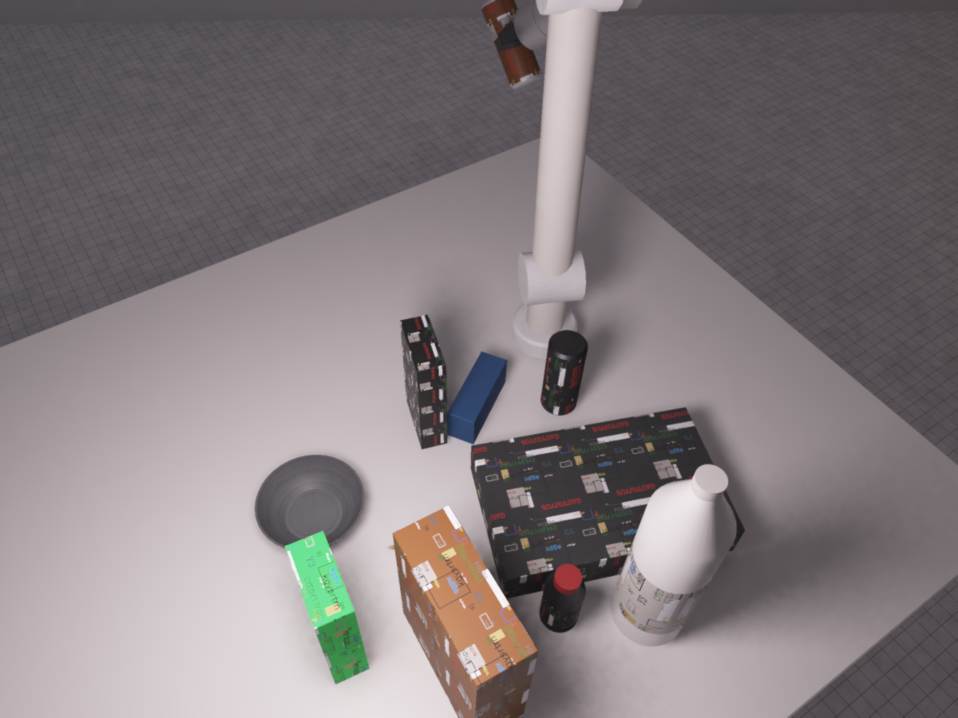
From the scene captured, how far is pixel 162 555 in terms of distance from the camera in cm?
98.5

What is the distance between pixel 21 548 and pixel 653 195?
2.248m

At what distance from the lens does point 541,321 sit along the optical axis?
45.79 inches

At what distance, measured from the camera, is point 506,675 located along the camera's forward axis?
71.5 centimetres

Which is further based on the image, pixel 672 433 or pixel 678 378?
pixel 678 378

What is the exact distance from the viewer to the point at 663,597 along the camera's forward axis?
819mm

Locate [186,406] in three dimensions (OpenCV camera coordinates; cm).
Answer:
(-42.0, 6.8, 112.9)

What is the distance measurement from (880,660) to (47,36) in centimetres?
371.1

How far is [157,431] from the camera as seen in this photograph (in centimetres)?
110.1

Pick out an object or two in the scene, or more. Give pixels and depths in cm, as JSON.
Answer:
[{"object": "can", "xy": [514, 57], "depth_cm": 122.1}, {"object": "bottle", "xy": [562, 598], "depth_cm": 87.2}]

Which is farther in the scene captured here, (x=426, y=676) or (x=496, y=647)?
(x=426, y=676)

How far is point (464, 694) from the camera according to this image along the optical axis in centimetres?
77.0

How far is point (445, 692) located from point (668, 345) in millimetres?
619

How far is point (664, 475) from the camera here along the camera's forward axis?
100.8cm

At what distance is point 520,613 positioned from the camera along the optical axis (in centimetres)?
94.8

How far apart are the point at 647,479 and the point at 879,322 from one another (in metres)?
1.708

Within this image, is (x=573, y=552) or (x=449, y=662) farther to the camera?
(x=573, y=552)

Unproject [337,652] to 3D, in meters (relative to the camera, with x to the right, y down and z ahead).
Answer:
(-0.149, 0.309, 0.825)
